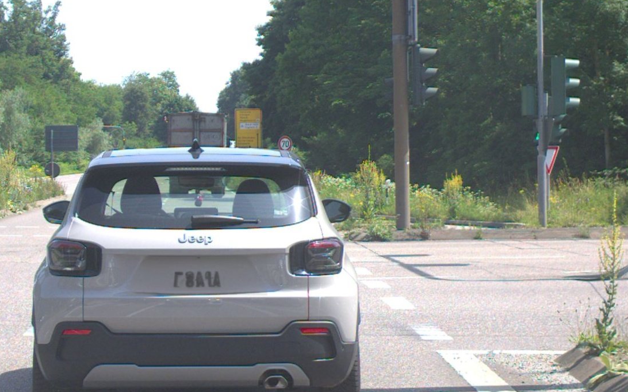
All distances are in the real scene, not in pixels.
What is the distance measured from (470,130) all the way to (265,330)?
5700 cm

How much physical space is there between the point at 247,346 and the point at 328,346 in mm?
419

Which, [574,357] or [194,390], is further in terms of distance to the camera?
[574,357]

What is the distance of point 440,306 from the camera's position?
19375mm

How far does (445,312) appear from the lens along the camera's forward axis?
61.0 ft

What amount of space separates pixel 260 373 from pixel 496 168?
54.2 metres

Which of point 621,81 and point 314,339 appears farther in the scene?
point 621,81

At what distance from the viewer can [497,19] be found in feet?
210

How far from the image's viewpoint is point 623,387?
12364mm

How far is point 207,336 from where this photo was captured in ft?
32.2

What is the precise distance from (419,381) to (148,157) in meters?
3.45

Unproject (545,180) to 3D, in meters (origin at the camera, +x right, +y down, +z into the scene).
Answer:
(6.95, -0.45, 59.52)

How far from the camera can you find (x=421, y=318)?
59.1 feet

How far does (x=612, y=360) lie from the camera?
13.4m

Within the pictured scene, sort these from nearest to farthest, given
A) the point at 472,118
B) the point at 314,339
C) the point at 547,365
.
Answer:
the point at 314,339 < the point at 547,365 < the point at 472,118

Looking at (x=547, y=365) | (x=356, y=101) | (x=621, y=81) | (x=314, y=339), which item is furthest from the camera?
(x=356, y=101)

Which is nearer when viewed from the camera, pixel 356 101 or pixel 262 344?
pixel 262 344

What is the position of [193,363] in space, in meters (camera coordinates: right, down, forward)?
(-0.60, 0.83, 9.80)

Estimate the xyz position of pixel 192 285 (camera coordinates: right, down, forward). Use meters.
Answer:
(-0.61, 0.45, 9.85)

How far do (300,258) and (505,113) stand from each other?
56867 mm

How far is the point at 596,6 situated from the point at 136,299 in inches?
2014

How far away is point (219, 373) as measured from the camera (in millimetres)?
9746

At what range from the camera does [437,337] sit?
1619cm
